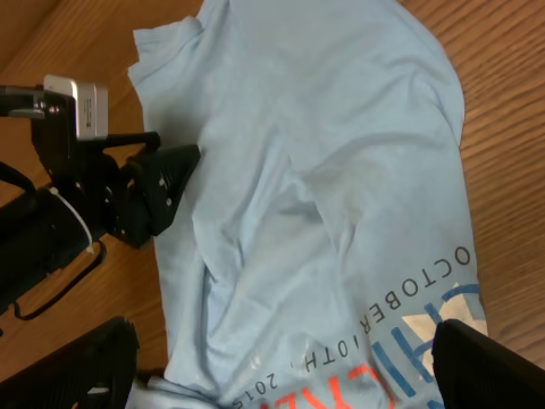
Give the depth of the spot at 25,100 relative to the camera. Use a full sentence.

The z-distance from the camera to the spot at 25,100 is 253 millimeters.

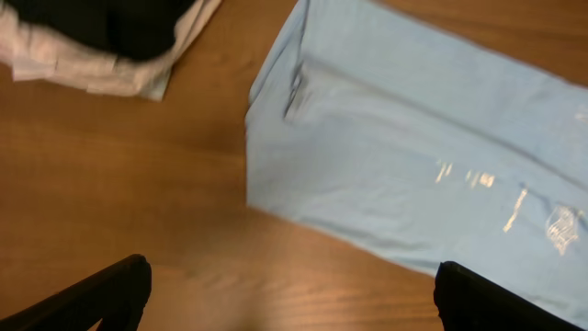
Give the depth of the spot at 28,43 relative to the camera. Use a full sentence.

The z-distance from the camera to the spot at 28,43 is 282 millimeters.

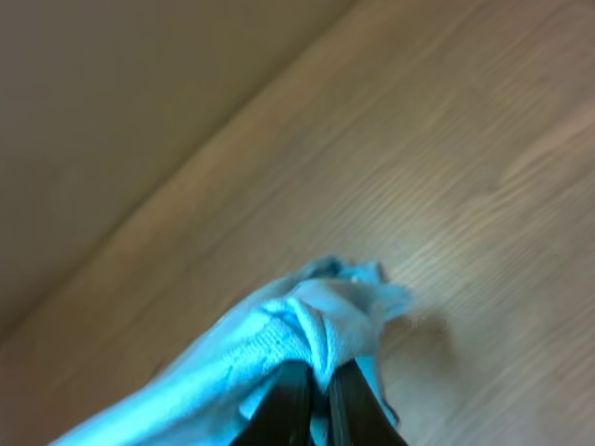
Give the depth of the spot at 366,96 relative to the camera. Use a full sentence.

The z-distance from the camera to the spot at 366,96 is 587 millimeters.

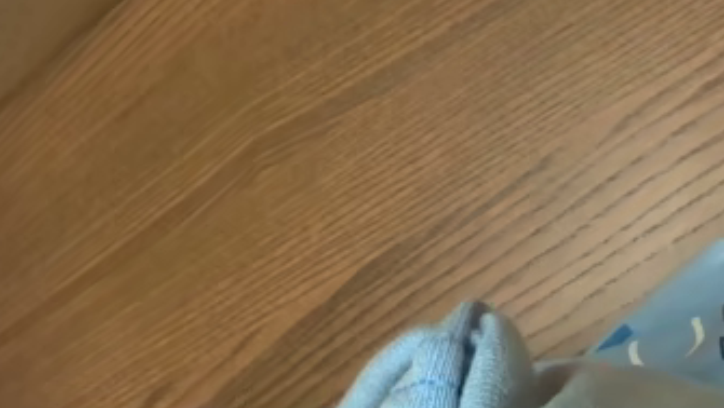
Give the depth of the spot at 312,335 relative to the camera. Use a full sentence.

The z-distance from the camera to the spot at 312,335 is 387 millimeters.

